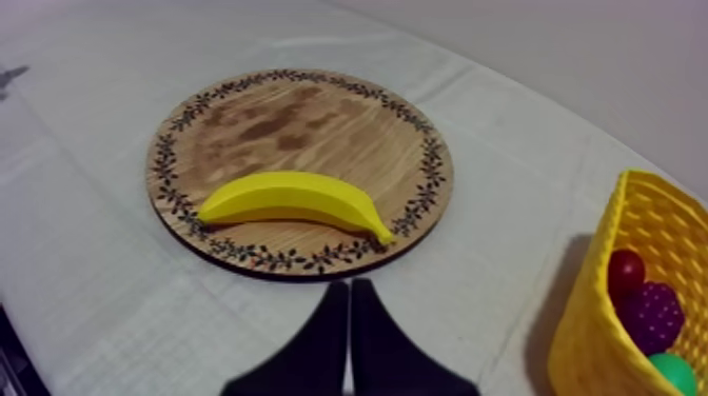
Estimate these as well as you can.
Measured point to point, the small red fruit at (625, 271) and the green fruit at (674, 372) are 106mm apart.
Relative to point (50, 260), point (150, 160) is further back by 86mm.
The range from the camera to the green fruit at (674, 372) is 226mm.
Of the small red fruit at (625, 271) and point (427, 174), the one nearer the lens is the small red fruit at (625, 271).
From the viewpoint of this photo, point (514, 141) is 476mm away.
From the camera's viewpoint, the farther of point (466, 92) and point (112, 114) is point (466, 92).
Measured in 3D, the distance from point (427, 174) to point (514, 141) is 159mm.
